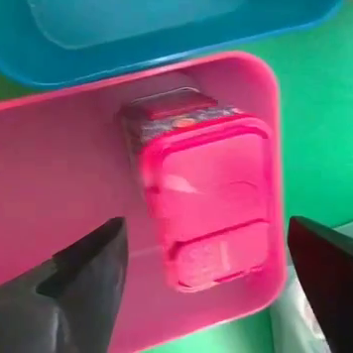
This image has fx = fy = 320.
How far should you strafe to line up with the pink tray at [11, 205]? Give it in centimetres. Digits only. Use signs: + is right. -11
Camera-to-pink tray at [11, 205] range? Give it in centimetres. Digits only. 18
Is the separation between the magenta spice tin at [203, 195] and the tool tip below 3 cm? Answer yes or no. Yes.
